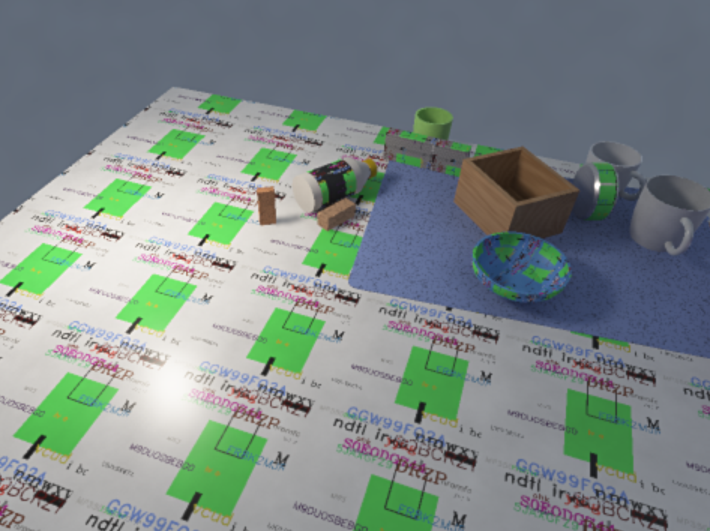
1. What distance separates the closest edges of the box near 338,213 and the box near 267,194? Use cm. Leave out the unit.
6.2
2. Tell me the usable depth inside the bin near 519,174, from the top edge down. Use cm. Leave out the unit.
6.8
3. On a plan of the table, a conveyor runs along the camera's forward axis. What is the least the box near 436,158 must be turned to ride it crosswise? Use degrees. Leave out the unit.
21
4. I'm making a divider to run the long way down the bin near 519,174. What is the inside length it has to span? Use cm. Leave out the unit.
11.4
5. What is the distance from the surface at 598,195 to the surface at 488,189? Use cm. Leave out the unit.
15.8
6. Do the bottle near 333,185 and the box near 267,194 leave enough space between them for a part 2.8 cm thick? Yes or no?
yes
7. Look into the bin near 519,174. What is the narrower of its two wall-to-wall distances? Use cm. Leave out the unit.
9.3
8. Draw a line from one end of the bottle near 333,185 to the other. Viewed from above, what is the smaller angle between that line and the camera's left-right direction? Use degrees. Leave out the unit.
39
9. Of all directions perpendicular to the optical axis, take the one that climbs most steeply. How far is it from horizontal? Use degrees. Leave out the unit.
49
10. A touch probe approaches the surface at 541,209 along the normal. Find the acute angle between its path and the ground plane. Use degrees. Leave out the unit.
1
